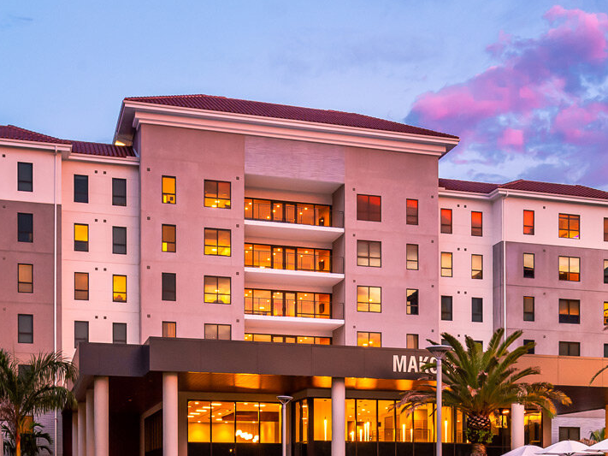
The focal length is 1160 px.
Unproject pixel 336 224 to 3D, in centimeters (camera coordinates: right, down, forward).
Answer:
(203, -22, 7127)

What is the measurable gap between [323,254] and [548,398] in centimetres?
2592

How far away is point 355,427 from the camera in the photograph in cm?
5840

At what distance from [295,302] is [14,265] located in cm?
1669

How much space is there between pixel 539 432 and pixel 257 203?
75.5 feet

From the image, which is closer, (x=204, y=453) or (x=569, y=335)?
(x=204, y=453)

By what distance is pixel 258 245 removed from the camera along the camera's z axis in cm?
7188

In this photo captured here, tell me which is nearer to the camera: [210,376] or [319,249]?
[210,376]

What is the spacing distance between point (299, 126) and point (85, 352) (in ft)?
87.1

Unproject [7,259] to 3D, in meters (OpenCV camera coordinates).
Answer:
(-16.72, 1.76, 67.30)

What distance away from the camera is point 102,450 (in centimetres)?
4621

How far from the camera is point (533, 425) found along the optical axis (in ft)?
244

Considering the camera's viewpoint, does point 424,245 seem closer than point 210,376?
No

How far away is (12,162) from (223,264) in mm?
13434

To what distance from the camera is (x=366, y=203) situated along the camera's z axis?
71403mm

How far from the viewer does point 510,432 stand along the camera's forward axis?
5568 cm

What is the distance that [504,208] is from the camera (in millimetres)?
77971

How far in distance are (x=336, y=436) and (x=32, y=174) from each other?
94.3ft

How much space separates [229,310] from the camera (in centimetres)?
6815

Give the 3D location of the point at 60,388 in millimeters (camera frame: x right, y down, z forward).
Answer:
(-11104, 7350, 54467)

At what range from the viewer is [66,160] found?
68.9 metres
